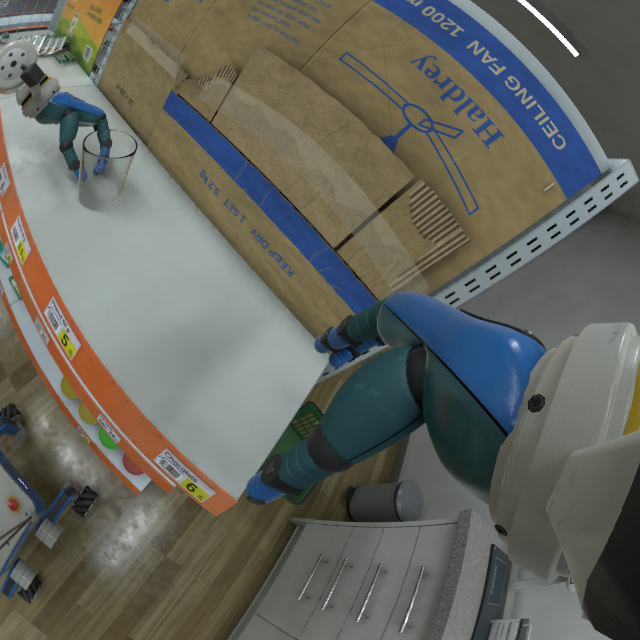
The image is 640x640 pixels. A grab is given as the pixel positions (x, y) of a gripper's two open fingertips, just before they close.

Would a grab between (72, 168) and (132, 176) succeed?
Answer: Yes

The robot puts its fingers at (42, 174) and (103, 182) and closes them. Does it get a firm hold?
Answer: No

